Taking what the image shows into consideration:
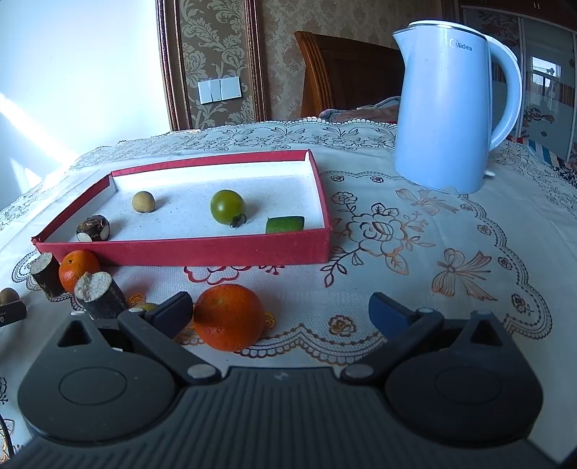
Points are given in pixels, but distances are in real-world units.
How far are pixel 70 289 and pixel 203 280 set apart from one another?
0.125m

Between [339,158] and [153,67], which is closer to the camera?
[339,158]

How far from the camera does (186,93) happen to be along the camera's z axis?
0.859 meters

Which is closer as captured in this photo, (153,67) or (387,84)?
(153,67)

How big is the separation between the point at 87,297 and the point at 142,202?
0.163 meters

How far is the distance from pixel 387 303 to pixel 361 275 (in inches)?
3.69

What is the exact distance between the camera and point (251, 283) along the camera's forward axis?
0.202 metres

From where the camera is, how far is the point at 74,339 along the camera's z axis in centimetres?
6.3

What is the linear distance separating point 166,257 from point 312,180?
0.633 feet

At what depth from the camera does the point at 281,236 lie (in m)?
0.195

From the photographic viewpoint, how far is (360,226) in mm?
251

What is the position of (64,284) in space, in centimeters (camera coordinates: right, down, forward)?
(-19.0, 5.0, 17.6)

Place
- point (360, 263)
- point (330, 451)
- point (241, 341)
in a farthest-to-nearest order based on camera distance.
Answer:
1. point (360, 263)
2. point (241, 341)
3. point (330, 451)

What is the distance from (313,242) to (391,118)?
1106 mm

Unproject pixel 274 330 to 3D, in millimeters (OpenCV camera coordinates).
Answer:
(-4, 65, 164)

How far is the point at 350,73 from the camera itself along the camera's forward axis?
118.7 cm

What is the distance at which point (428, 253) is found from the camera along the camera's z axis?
211 millimetres

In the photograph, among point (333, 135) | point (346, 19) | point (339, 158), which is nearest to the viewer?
point (339, 158)

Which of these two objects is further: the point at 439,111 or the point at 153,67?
the point at 153,67

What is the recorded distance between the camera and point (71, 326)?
6.4cm

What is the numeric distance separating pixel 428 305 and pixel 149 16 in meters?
1.111

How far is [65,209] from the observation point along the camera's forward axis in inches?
10.66

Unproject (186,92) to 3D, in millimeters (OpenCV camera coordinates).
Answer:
(-342, -499, 854)
